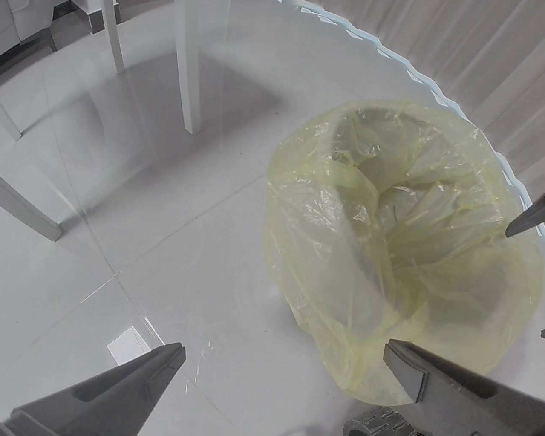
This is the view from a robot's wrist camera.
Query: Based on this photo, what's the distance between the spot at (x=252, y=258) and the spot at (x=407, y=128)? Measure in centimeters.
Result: Just about 27.4 centimeters.
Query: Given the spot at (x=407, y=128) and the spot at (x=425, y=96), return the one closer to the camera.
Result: I'd say the spot at (x=407, y=128).
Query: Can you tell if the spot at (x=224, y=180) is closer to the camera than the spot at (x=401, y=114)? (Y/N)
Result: N
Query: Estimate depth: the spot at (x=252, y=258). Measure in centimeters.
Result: That's 34.6 centimeters.
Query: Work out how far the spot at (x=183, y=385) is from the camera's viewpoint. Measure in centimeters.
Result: 24.4 centimeters, roughly.
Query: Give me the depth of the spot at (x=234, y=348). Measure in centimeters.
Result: Looks like 28.2 centimeters.
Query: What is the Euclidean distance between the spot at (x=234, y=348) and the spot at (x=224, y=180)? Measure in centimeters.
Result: I get 28.1 centimeters.
